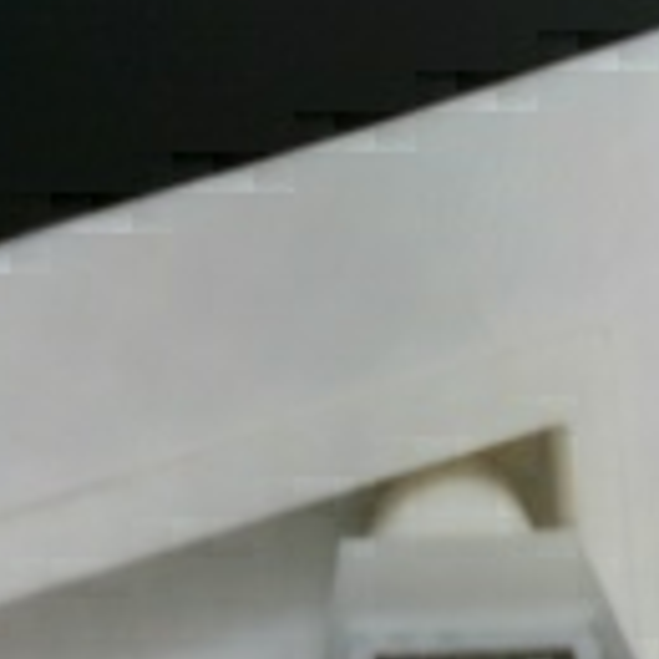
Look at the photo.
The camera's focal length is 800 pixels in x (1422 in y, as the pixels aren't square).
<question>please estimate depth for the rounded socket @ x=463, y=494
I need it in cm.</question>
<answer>11.0 cm</answer>
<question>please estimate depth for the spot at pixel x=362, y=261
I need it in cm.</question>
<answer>10.8 cm</answer>
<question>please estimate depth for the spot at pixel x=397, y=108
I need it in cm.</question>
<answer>13.4 cm</answer>
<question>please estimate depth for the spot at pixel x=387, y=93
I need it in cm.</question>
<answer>13.5 cm</answer>
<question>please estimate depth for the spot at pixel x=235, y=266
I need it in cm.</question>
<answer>11.0 cm</answer>
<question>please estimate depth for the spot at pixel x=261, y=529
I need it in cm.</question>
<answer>13.8 cm</answer>
